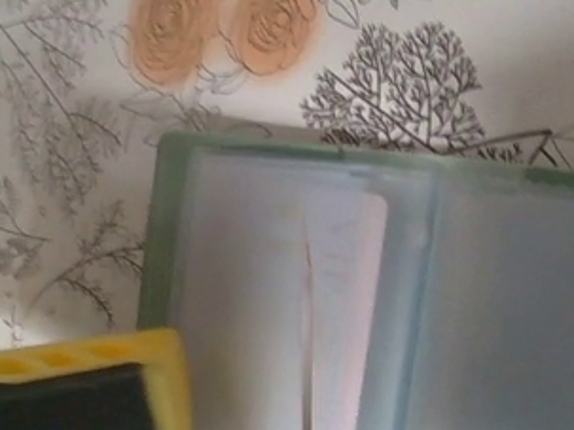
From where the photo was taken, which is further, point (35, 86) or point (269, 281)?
point (35, 86)

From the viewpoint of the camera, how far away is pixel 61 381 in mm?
125

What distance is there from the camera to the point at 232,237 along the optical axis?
190mm

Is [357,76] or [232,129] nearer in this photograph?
[357,76]

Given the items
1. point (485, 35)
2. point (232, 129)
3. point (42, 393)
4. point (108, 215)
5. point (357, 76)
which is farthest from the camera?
point (108, 215)

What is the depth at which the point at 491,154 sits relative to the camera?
14.4 cm

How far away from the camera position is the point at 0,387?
0.120 meters

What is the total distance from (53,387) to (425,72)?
9.5 cm

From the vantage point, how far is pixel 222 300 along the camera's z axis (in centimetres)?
19.0

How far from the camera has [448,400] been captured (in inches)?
5.73

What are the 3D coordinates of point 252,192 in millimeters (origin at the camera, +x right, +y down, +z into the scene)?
(-9, -6, 187)

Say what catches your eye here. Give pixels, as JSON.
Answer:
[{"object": "credit cards", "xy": [307, 330]}]

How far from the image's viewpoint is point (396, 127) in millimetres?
159

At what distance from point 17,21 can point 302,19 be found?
14.3cm

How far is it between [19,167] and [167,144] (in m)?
0.084

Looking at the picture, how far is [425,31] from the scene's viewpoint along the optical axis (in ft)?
0.513

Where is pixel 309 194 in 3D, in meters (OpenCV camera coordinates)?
(0.005, -0.005, 0.174)

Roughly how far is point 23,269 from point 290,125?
131mm
